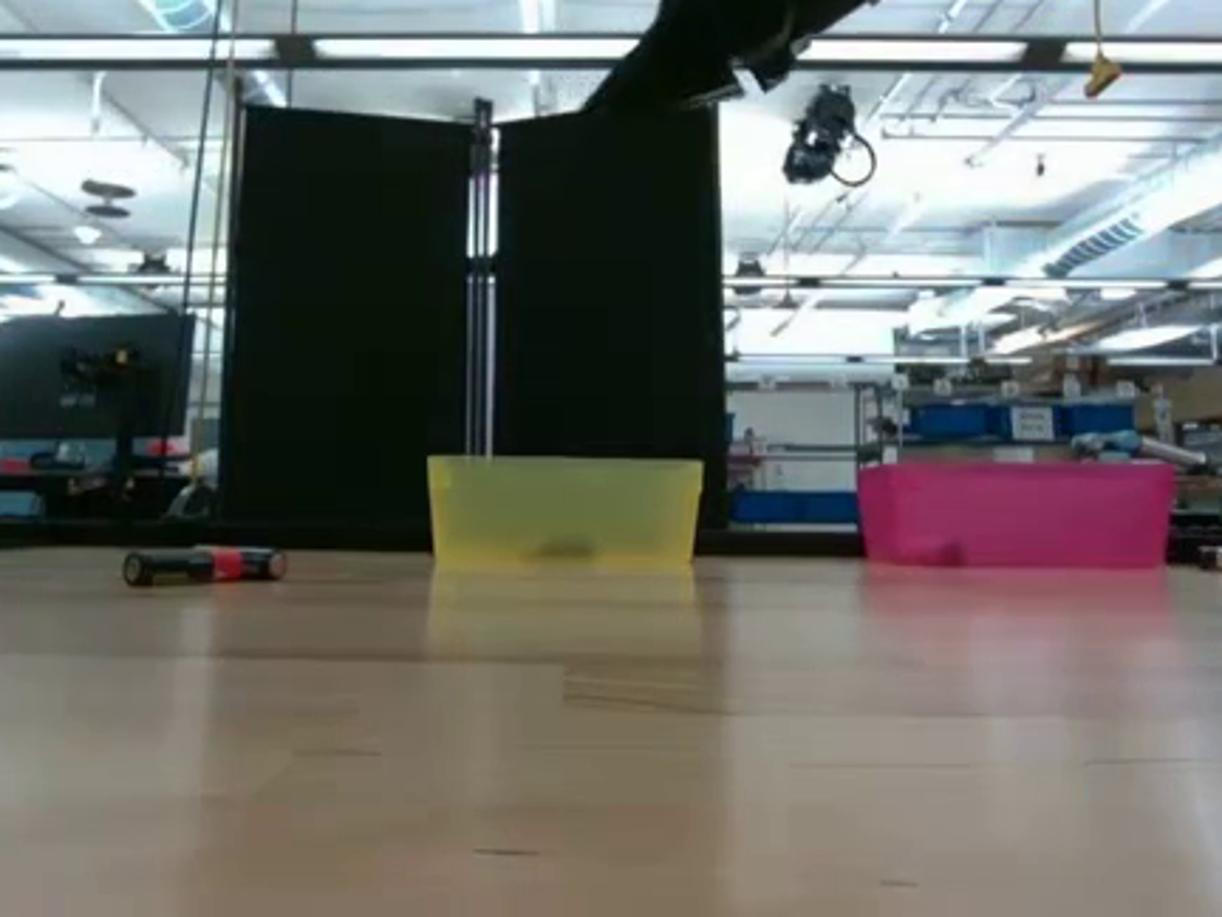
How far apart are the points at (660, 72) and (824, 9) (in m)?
0.074
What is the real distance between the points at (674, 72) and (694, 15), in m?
0.031
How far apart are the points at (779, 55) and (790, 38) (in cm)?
7.9
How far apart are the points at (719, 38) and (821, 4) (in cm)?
4.7
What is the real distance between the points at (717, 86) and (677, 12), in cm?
3.6
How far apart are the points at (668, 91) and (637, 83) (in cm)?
1.6
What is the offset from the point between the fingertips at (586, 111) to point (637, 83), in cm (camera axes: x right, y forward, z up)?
2.3, -2.2, 0.6
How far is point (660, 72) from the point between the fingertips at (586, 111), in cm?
4.3
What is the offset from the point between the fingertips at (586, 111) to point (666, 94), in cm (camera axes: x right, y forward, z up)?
3.5, -2.7, -0.1
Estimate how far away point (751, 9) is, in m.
0.333
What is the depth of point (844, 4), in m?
0.399
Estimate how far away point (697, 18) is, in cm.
39.0
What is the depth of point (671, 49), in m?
0.417
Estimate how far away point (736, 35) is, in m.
0.336
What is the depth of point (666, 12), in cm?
40.7
